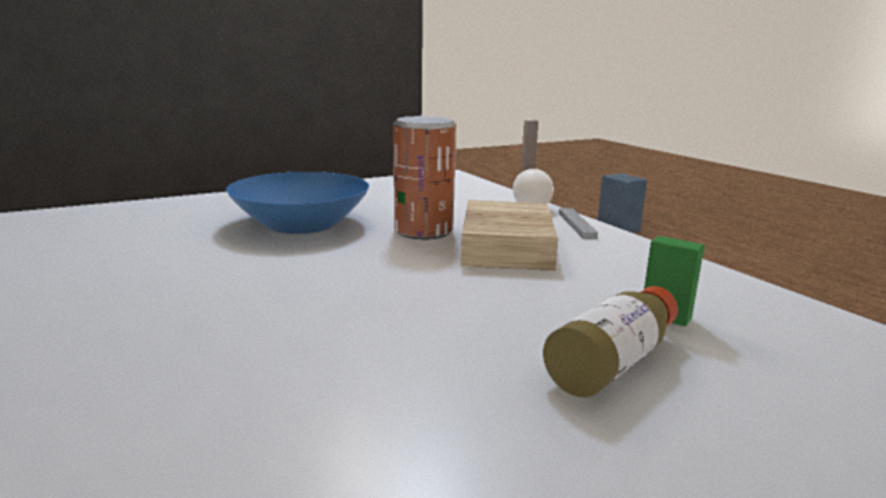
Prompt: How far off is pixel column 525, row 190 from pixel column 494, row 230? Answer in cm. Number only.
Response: 18.2

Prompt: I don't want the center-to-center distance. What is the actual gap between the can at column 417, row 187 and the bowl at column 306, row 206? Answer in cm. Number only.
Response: 3.0

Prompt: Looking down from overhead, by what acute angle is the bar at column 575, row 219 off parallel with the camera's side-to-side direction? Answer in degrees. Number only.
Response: 85

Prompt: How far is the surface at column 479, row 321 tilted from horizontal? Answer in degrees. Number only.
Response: 0

